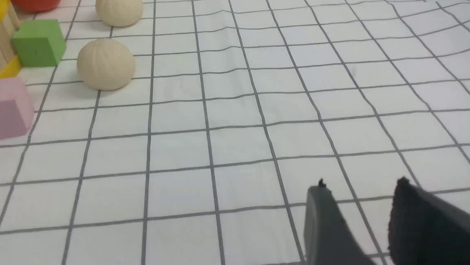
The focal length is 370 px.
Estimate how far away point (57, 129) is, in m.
0.316
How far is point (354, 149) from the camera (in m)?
0.298
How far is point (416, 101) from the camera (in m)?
0.337
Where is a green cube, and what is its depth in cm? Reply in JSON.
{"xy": [38, 42], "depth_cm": 36.3}
